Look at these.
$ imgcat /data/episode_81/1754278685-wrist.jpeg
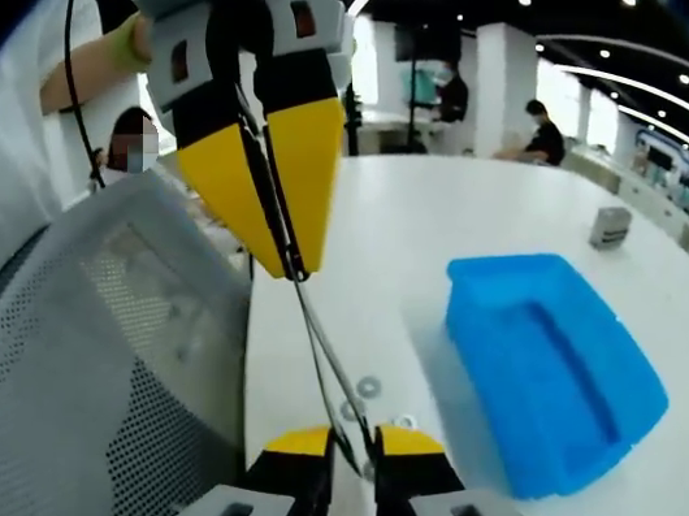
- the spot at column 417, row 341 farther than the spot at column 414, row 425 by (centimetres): 6
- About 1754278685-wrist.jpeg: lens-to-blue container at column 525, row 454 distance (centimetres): 9
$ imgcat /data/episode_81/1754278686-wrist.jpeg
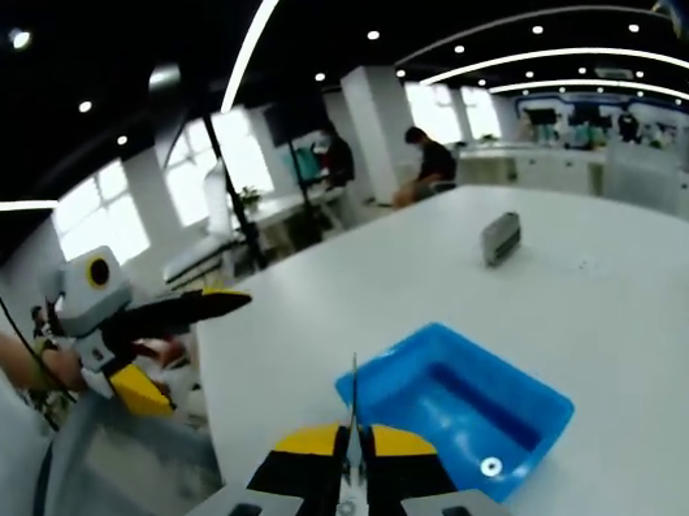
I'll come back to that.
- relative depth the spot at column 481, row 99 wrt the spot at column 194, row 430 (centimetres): 492
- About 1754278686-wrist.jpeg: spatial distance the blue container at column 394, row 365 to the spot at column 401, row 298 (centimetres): 19
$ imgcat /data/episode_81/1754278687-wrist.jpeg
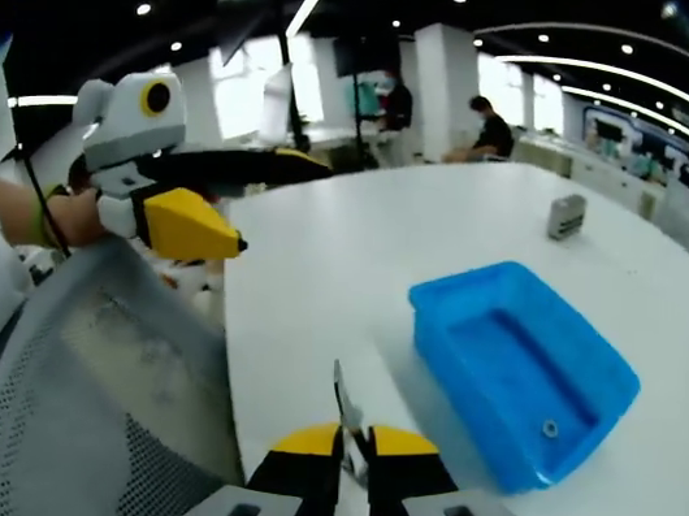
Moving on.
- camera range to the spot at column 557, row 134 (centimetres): 361
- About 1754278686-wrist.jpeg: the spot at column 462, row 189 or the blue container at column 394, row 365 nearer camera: blue container at column 394, row 365
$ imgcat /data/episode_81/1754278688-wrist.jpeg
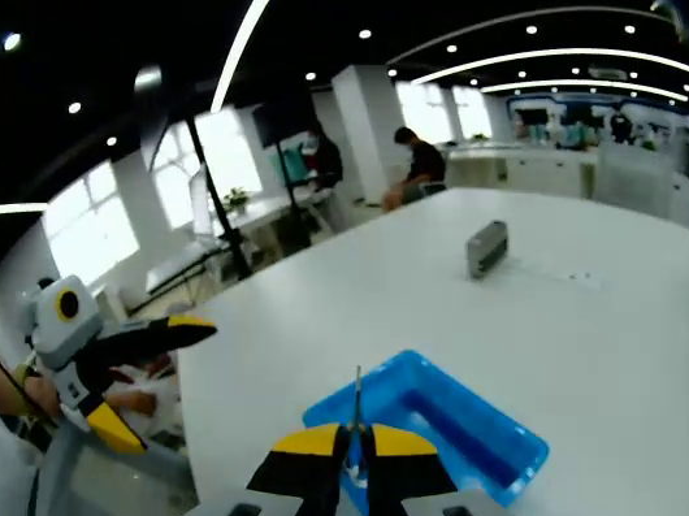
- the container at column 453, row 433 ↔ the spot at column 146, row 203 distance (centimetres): 433
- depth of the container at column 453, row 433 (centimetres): 19
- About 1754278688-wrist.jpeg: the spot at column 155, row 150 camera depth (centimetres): 68
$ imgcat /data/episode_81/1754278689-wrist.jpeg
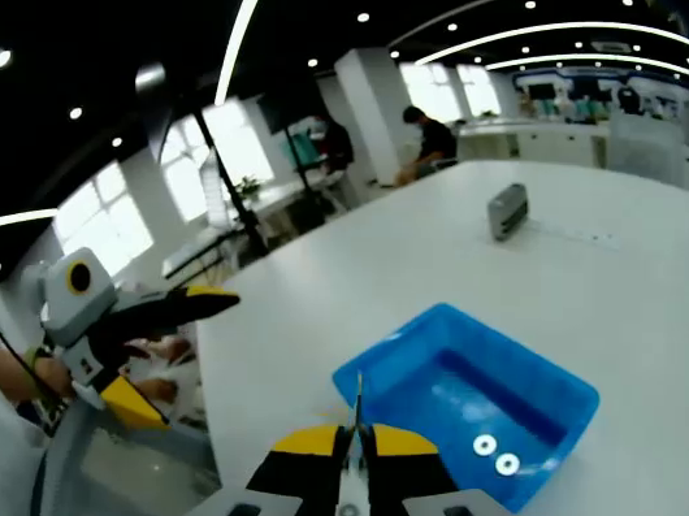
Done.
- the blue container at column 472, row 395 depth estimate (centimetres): 19
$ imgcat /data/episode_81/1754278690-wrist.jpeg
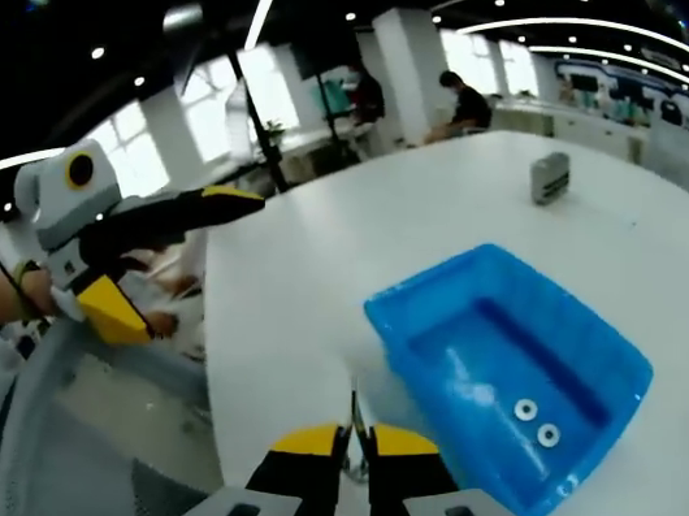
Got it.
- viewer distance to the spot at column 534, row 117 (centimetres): 219
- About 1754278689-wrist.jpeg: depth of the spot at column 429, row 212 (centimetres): 63
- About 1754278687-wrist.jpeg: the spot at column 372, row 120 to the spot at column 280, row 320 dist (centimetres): 187
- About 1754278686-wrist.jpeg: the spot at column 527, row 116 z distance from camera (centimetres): 359
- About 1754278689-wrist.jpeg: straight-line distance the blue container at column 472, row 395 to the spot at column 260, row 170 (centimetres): 426
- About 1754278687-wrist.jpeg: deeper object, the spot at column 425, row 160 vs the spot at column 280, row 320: spot at column 425, row 160
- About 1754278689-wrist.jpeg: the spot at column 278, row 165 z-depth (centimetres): 406
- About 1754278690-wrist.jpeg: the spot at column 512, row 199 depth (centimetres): 38
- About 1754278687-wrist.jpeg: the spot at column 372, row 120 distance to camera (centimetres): 179
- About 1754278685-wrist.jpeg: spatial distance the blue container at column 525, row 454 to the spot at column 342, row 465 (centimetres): 10
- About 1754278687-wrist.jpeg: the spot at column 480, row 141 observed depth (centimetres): 221
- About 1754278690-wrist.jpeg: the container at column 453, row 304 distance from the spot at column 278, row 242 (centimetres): 32
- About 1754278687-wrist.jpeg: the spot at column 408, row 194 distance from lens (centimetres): 57
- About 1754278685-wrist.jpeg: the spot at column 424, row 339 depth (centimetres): 20
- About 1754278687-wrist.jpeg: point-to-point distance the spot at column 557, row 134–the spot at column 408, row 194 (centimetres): 534
